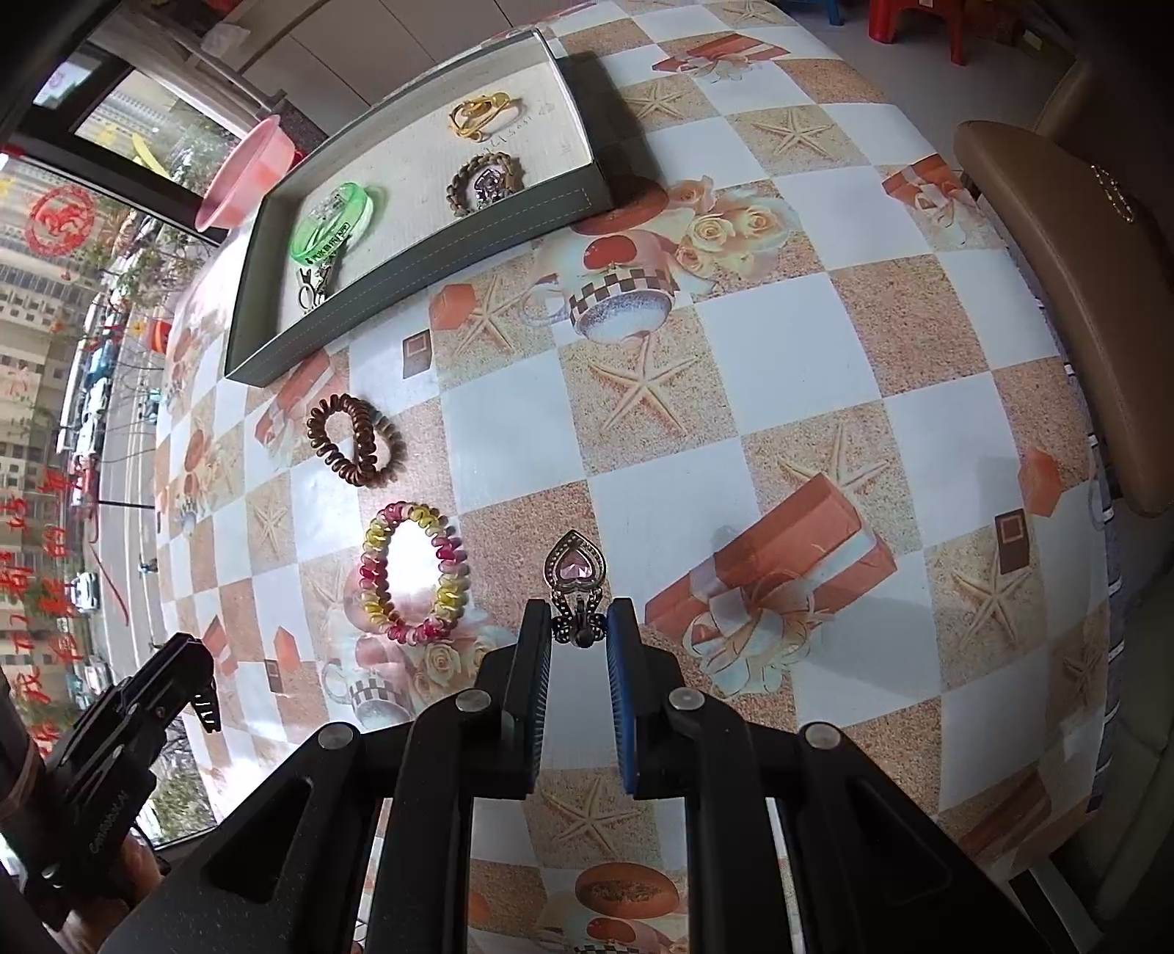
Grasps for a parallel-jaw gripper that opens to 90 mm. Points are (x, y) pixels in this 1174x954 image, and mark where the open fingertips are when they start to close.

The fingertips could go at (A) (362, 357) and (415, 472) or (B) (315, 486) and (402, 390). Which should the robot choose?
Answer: B

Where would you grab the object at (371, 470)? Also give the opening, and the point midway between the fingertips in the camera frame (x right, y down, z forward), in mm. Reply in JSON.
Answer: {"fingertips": [[327, 473], [385, 403]], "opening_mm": 59, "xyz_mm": [-126, -35, 234]}

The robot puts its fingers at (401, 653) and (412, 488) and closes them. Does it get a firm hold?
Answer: Yes

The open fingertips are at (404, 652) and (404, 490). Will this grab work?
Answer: Yes

